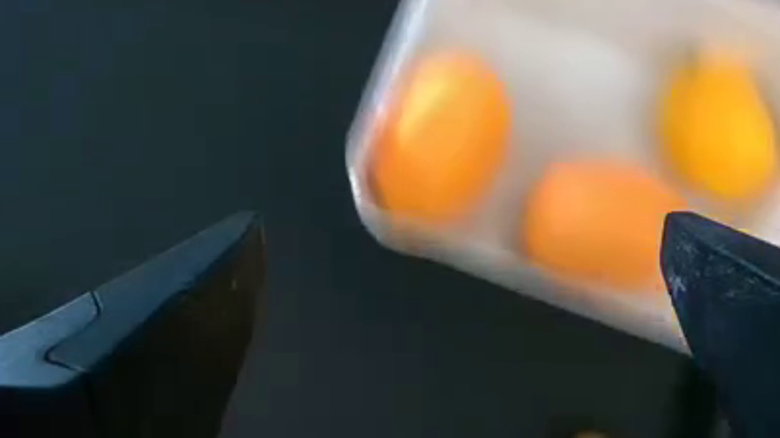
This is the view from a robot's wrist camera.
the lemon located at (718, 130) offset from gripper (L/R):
0.127 m right
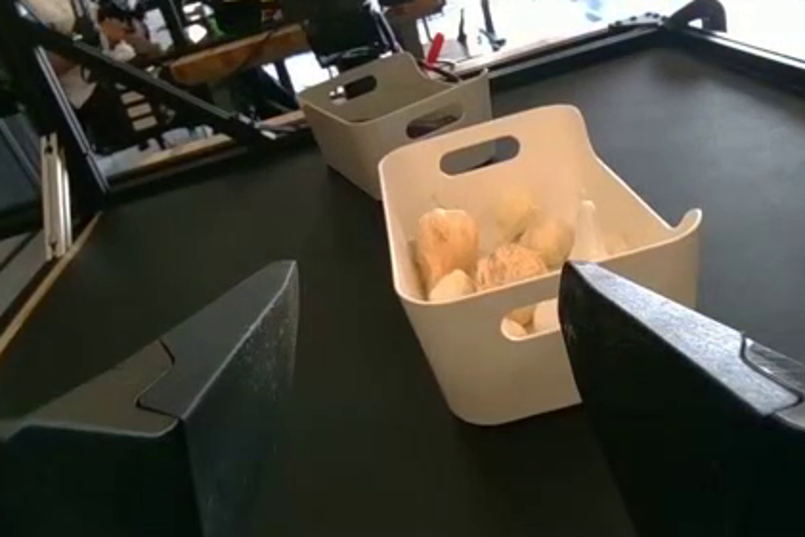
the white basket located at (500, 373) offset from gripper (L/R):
0.041 m right
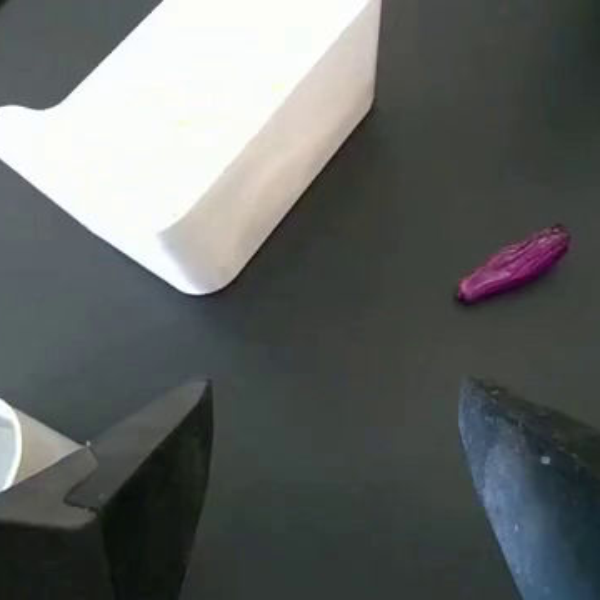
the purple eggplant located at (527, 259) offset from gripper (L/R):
0.106 m right
